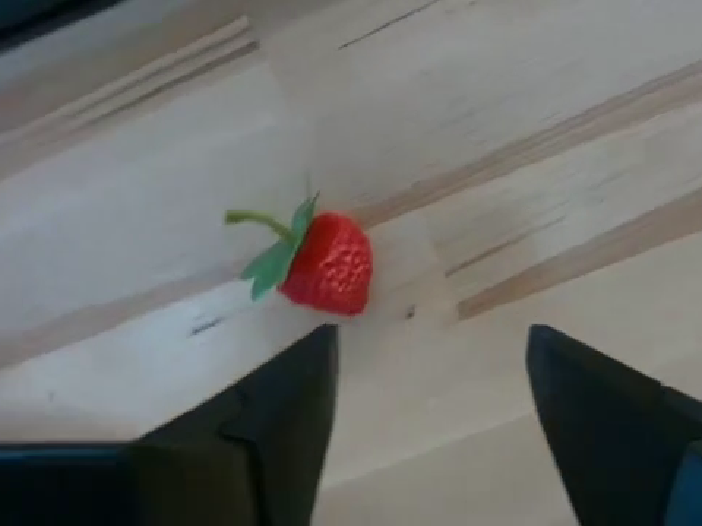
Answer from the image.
left or right to line up w/ the green stalk located at column 262, row 221?
Answer:
Left.
What's the forward offset of the green stalk located at column 262, row 221 from the fingertips along the tool axis?
Answer:
About 0.046 m.
Robot, how far up or down in your own frame do you need to shift to line up with the green stalk located at column 262, row 221?
Answer:
Up: 0.019 m.
